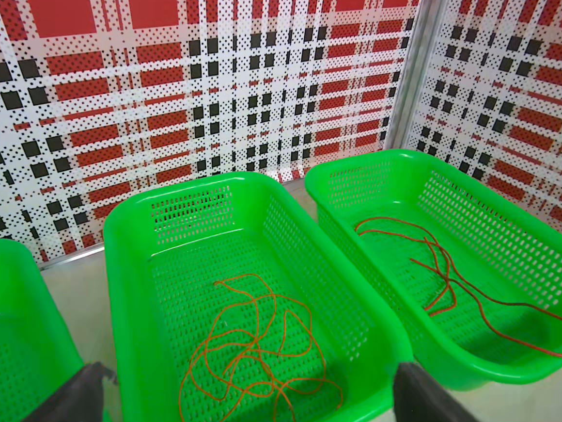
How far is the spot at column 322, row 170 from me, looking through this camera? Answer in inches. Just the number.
22.4

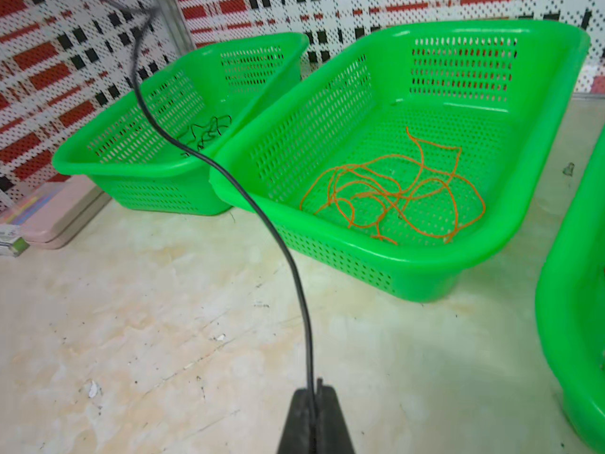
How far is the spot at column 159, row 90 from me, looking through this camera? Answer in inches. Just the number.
22.3

